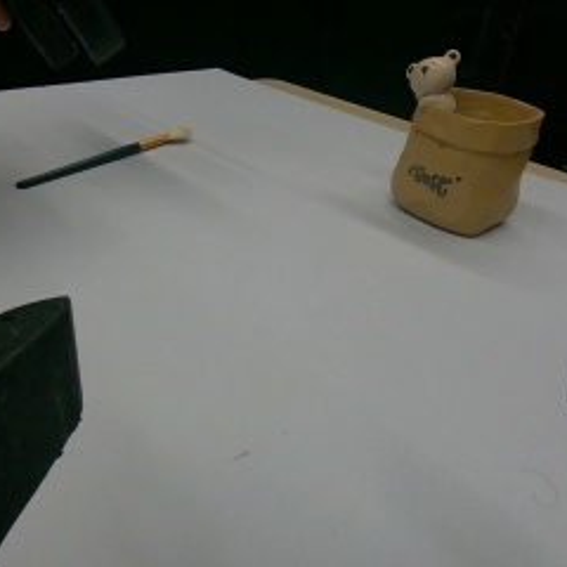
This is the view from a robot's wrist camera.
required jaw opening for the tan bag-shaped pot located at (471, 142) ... 7.4 cm.
